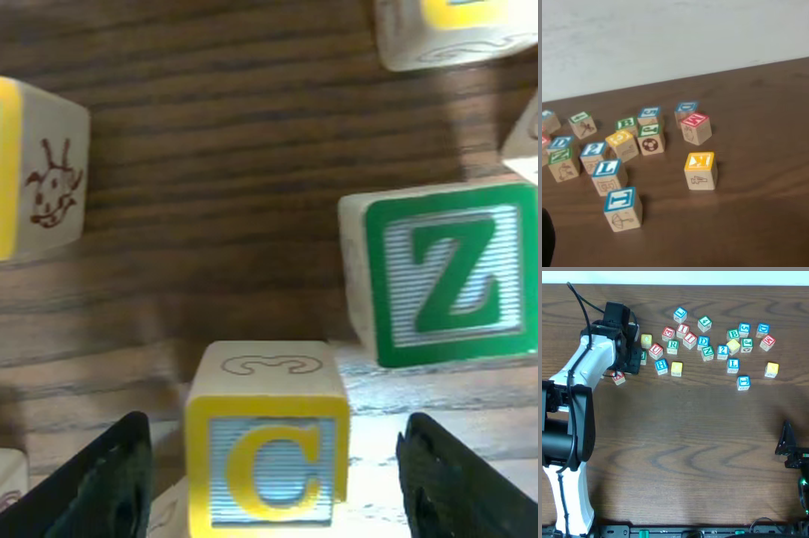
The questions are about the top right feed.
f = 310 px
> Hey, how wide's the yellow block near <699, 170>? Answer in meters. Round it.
roughly 0.03 m
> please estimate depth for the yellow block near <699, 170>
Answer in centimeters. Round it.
roughly 33 cm
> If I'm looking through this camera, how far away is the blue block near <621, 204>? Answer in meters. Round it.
roughly 0.30 m
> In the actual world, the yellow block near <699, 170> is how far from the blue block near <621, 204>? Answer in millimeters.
roughly 87 mm
